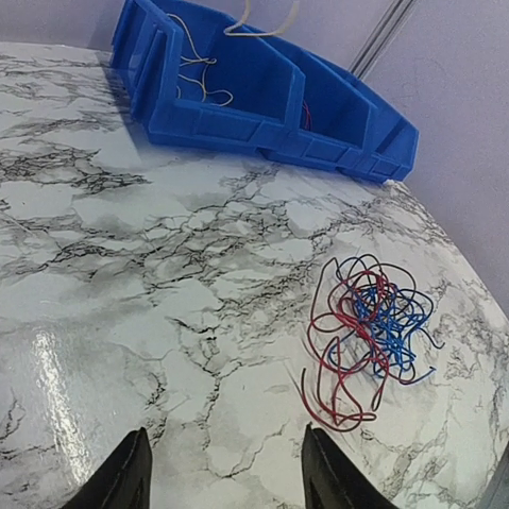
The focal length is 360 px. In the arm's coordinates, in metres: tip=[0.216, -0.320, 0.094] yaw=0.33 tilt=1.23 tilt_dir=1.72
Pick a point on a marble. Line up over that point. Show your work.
Marble: pixel (87, 283)
Where the gripper would land: (149, 481)
Error right in the image ~ -0.052 m
Error up in the image ~ 0.109 m
Image right, in the arm's axes = (cos(yaw), sin(yaw)) = (cos(0.33), sin(0.33)) = (0.946, 0.324)
Image up, in the arm's axes = (-sin(yaw), cos(yaw)) = (-0.324, 0.946)
Move = error right * image right + error up * image up = -0.052 * (0.946, 0.324) + 0.109 * (-0.324, 0.946) = (-0.085, 0.086) m
Goal = tip + move = (0.216, -0.320) + (-0.085, 0.086) = (0.131, -0.234) m
Length of the move = sqrt((-0.085)**2 + 0.086**2) = 0.121 m
Lined up before moving (within 0.02 m)? 0.121 >= 0.02, so no
